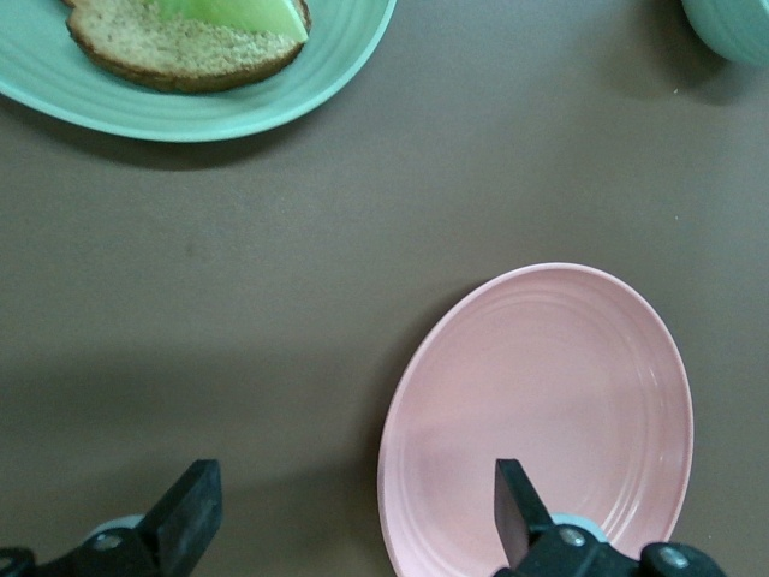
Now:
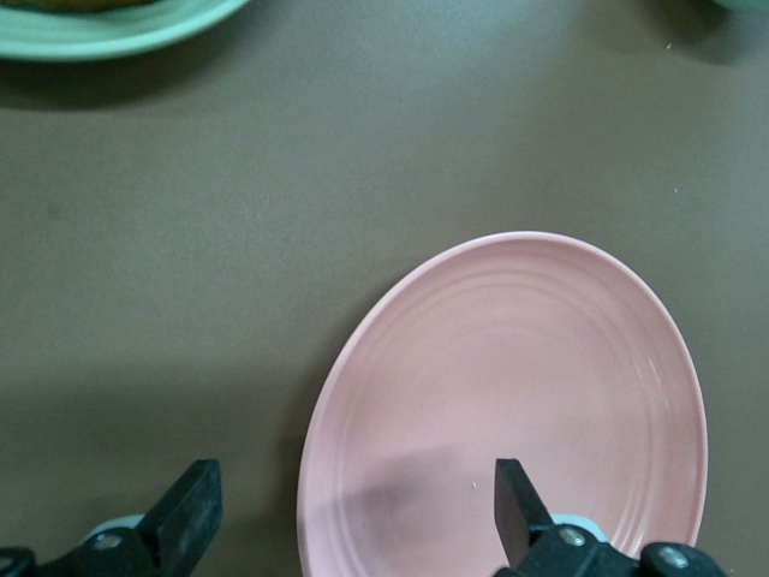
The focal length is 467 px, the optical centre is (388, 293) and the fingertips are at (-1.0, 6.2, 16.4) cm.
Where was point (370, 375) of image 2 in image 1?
[426, 379]
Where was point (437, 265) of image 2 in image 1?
[481, 294]
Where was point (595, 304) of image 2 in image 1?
[605, 317]
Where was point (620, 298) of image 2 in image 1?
[626, 313]
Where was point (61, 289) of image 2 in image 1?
[195, 309]
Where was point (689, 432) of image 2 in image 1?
[678, 423]
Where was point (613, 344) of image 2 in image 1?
[618, 350]
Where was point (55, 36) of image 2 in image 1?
[196, 115]
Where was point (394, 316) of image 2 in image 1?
[447, 332]
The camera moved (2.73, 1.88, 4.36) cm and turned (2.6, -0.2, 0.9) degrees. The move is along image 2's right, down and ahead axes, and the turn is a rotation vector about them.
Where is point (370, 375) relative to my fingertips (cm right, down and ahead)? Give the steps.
In image 1: (426, 379)
Lens distortion: small
Corrected for the turn = (426, 379) rotated by (-2.6, 0.2, -0.9) degrees = (430, 401)
Shift in x = 430 - 370 = 60 px
Pixels from centre = 430 - 388 = 42 px
Depth = (focal length × move right - pixels from centre × move ahead) / shift = (467 × 2.73 - 42 × 4.36) / 60 = (1274.91 - 183.12) / 60 = 1091.79 / 60 = 18.2 cm
Right of the camera = (x - centre x) × depth / focal length = (370 - 388) × 18.2 / 467 = -0.7 cm
Down from the camera = (y - centre y) × depth / focal length = (375 - 293) × 18.2 / 467 = 3.2 cm
From the fingertips = (right, down, depth) - fingertips = (-0.7, 3.2, 18.2) - (-1.0, 6.2, 16.4) = (0.3, -3.0, 1.8) cm
Between the fingers? no
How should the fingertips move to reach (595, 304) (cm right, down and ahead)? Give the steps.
In image 1: (605, 317)
Lens distortion: small
Corrected for the turn = (605, 317) rotated by (-2.6, 0.2, -0.9) degrees = (608, 335)
Shift in y = 335 - 304 = 31 px
Pixels from centre = 335 - 293 = 42 px
Depth = (focal length × move down - pixels from centre × move ahead) / shift = (467 × 1.88 - 42 × 4.36) / 31 = (877.96 - 183.12) / 31 = 694.84 / 31 = 22.4 cm
Right of the camera = (x - centre x) × depth / focal length = (595 - 388) × 22.4 / 467 = 9.9 cm
Down from the camera = (y - centre y) × depth / focal length = (304 - 293) × 22.4 / 467 = 0.5 cm
From the fingertips = (right, down, depth) - fingertips = (9.9, 0.5, 22.4) - (-1.0, 6.2, 16.4) = (10.9, -5.7, 6.0) cm
Between the fingers? no
